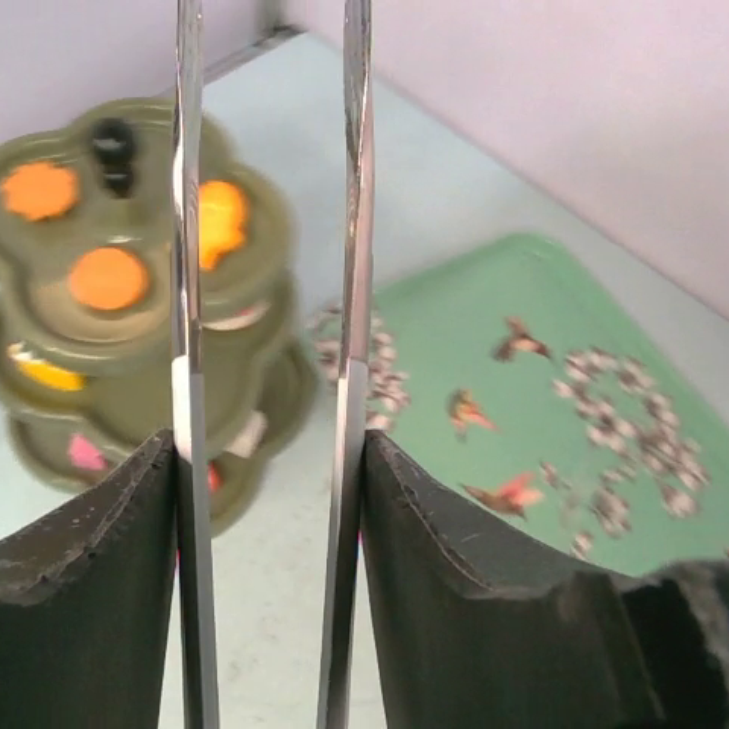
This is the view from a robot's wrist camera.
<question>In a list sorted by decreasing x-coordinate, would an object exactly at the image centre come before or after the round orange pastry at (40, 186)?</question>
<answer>before</answer>
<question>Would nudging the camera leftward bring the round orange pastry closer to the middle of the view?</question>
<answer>yes</answer>
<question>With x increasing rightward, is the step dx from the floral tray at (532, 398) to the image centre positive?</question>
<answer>no</answer>
